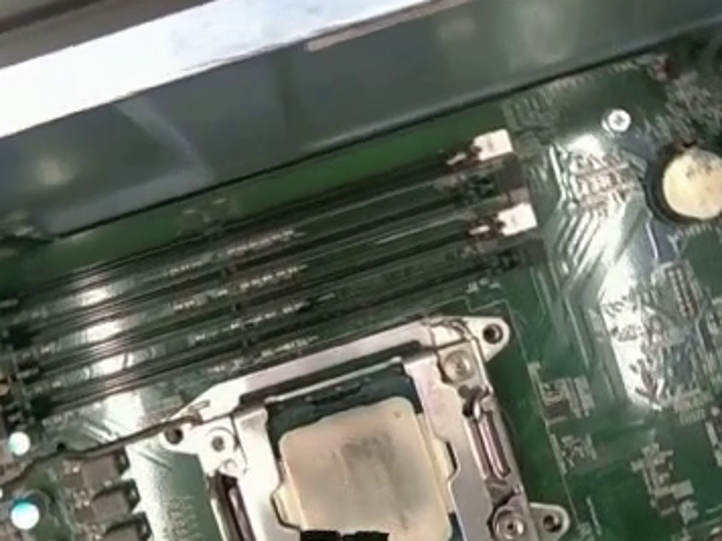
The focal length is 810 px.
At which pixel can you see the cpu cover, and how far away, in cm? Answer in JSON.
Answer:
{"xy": [487, 452], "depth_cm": 22.5}

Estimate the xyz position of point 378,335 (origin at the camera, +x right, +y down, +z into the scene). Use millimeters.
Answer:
(4, 18, 227)

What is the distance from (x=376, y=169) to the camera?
0.744 feet

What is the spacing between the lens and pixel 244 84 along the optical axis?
13.4 cm

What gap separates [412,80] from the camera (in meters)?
0.18

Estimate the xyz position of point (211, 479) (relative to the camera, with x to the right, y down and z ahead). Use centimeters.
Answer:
(-4.1, 5.7, 22.0)

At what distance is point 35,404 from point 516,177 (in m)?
0.15

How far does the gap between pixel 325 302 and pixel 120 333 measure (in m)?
0.06

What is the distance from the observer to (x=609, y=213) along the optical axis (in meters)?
0.23

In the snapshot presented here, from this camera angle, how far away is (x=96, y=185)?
186mm

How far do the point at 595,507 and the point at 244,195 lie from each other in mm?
132

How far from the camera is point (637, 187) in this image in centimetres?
23.4

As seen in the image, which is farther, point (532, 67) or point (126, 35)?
point (532, 67)

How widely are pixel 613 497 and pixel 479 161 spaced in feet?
0.34

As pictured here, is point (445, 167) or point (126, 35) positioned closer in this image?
point (126, 35)

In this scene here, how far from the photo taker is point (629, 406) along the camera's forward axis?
23.4 cm

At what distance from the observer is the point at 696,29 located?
22.3 centimetres

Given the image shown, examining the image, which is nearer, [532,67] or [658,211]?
[532,67]
